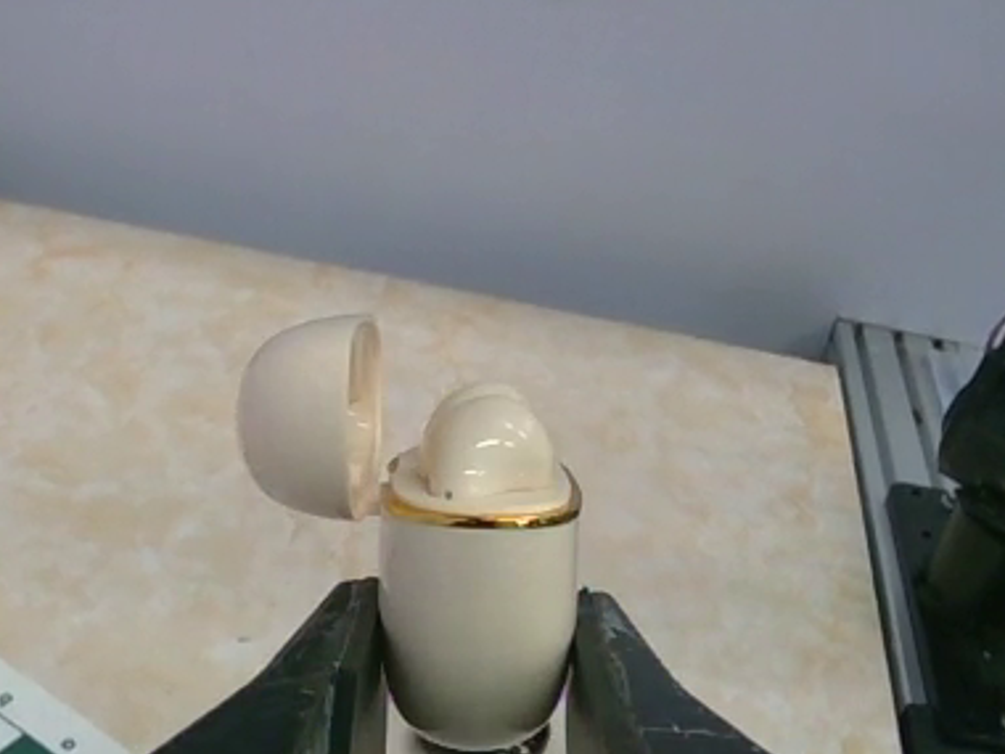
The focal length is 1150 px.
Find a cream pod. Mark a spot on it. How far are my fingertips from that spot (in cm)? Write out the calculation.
Where the fingertips would meet: pixel (470, 622), depth: about 14.9 cm
Cream pod: pixel (480, 498), depth: about 11.9 cm
Ahead = object depth - fingertip depth = 11.9 - 14.9 = -3.0 cm
Right of the fingertips: about 0.1 cm
Down from the fingertips: about -1.7 cm
Total distance = sqrt(ahead^2 + right^2 + down^2) = sqrt((-3.0)^2 + 0.1^2 + (-1.7)^2) = 3.4 cm
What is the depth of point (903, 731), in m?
0.533
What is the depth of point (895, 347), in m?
0.832
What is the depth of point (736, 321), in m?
0.871
